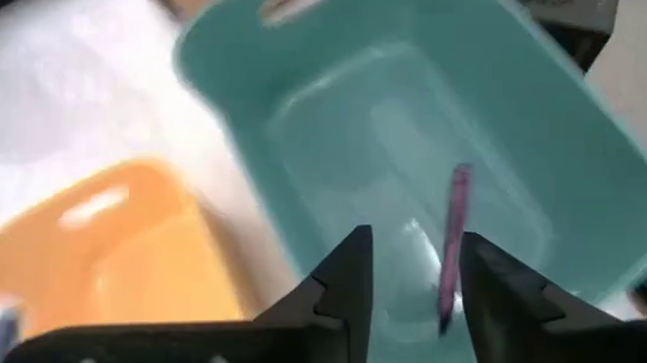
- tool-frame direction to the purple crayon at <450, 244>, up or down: down
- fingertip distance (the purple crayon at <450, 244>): 112 millimetres
